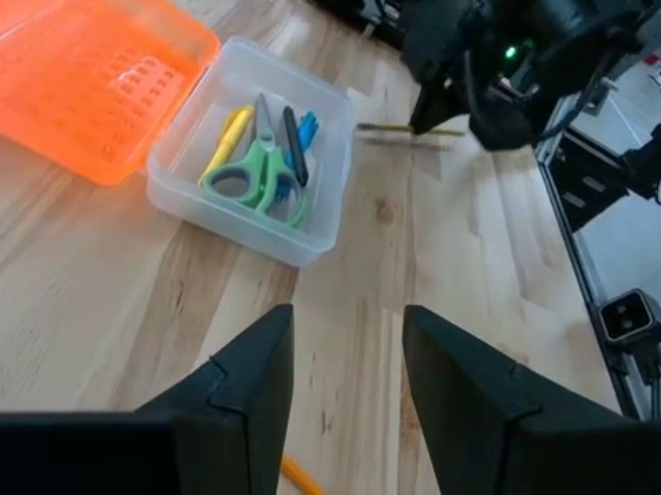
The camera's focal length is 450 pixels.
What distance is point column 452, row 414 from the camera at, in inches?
about 3.0 in

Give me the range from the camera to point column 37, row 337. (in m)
about 0.211 m

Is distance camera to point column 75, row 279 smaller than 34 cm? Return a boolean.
true

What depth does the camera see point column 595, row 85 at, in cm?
about 36.8 cm

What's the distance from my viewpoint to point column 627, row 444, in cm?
about 4.0 cm

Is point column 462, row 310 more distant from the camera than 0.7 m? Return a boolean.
false

